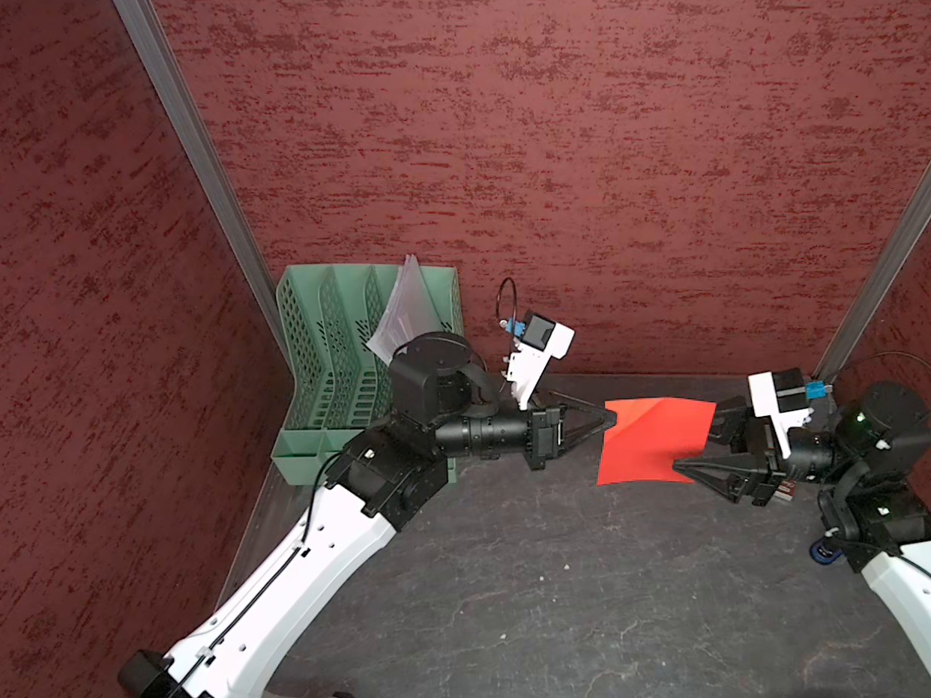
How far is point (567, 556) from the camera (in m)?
0.956
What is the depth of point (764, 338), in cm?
118.6
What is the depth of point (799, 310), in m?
1.130
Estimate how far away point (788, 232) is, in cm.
99.6
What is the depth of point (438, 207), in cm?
95.4
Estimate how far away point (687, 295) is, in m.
1.100
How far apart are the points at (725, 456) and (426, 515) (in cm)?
61.5
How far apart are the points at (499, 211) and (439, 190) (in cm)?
10.8
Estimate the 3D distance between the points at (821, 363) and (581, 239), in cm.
64.6
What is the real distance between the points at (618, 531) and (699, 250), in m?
0.546
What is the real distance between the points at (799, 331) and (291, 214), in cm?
104.2
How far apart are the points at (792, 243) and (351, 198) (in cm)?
80.2
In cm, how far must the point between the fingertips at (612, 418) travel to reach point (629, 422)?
2.0
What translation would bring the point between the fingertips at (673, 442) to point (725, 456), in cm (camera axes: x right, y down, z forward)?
4.3, 1.3, -4.0
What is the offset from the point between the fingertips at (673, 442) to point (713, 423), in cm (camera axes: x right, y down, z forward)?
5.2, -2.1, 2.6
